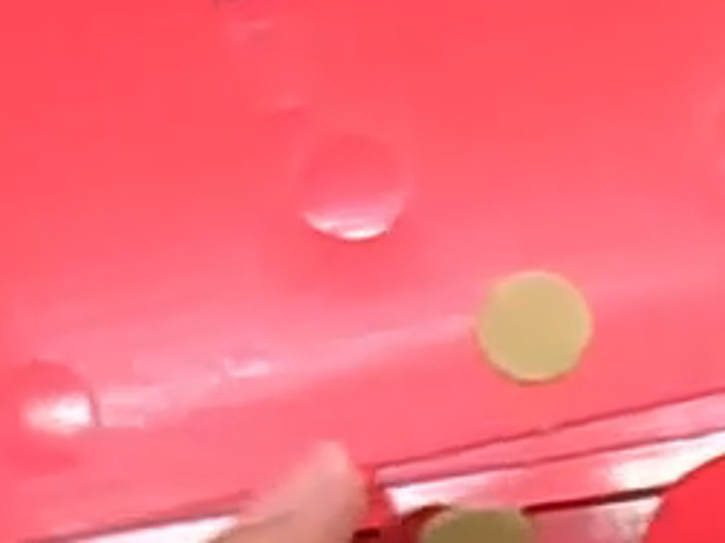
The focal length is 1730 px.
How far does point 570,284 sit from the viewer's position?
208 millimetres

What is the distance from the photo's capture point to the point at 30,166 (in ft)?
0.71

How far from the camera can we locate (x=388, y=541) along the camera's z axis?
210mm

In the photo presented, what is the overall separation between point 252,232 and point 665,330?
0.05 meters

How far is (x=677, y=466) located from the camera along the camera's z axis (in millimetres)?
206

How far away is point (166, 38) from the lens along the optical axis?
0.716ft

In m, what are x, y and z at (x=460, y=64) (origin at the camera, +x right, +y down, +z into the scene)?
(0.012, -0.026, 0.216)

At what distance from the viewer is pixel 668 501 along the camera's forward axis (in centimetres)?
20.6

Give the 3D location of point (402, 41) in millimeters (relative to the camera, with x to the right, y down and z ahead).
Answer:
(5, -29, 217)

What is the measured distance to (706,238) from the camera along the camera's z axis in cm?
20.7

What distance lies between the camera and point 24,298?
215 mm

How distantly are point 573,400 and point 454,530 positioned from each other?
0.070 ft

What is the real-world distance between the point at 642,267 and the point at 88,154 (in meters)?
0.07

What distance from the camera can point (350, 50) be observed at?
21.7cm

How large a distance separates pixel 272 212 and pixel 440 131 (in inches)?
0.90

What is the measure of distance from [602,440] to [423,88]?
0.160 ft

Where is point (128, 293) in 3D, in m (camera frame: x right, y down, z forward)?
(-0.028, 0.003, 0.214)
